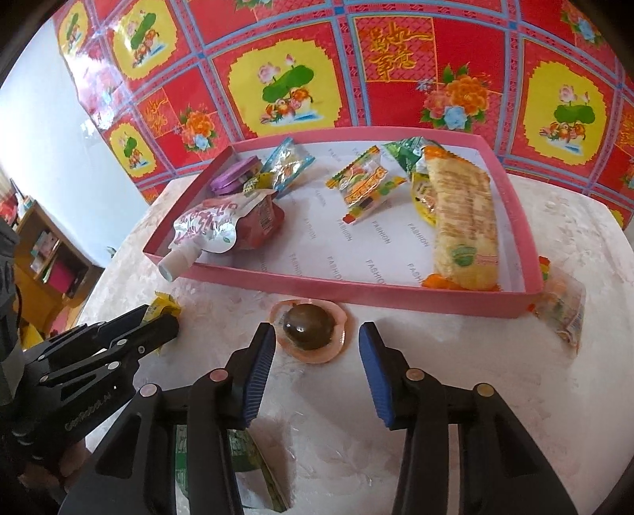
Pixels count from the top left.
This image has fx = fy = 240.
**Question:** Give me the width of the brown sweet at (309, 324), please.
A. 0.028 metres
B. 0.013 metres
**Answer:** A.

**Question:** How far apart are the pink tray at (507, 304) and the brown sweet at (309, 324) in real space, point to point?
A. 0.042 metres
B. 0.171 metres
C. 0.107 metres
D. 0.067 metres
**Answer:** C.

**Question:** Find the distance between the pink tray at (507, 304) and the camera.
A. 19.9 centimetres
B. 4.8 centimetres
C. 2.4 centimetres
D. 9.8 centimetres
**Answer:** D.

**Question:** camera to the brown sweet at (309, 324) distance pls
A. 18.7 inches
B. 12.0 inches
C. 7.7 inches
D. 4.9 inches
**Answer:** D.

